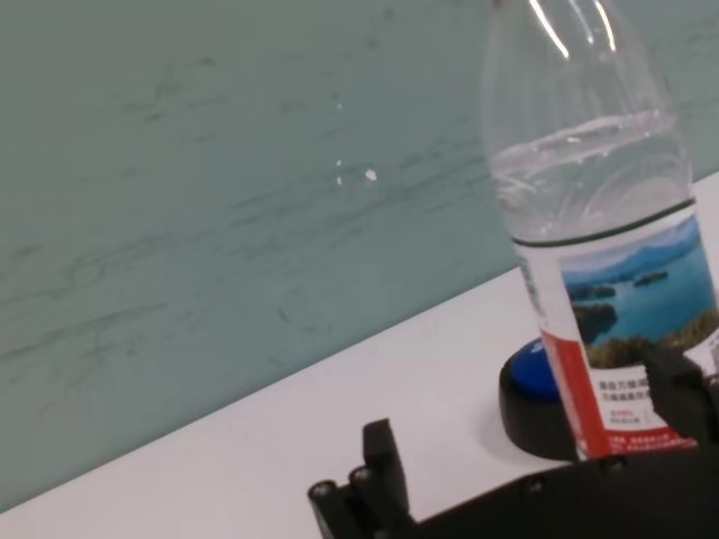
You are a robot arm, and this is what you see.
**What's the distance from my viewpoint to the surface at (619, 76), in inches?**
That's 8.3in.

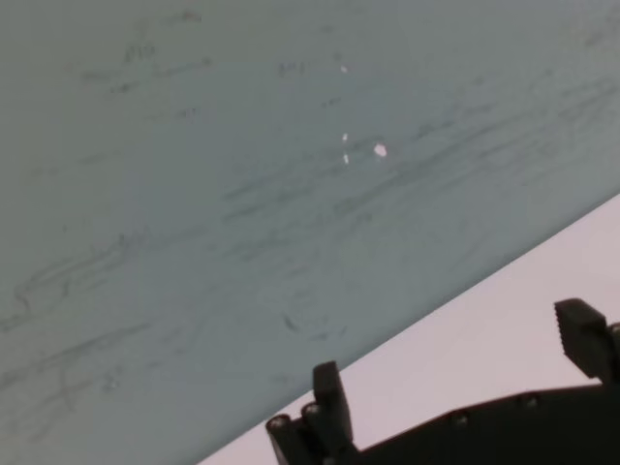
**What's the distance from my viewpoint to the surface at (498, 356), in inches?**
That's 13.5in.

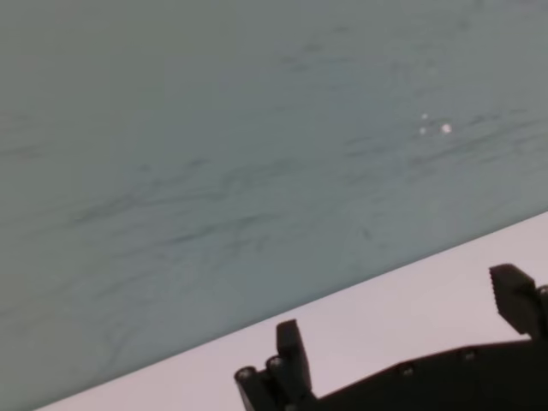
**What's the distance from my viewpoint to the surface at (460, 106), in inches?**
That's 20.4in.

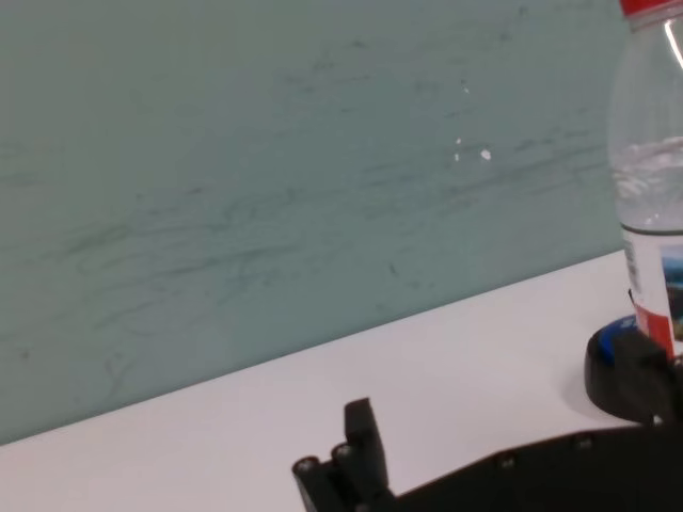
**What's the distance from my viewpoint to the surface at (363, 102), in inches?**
That's 21.0in.

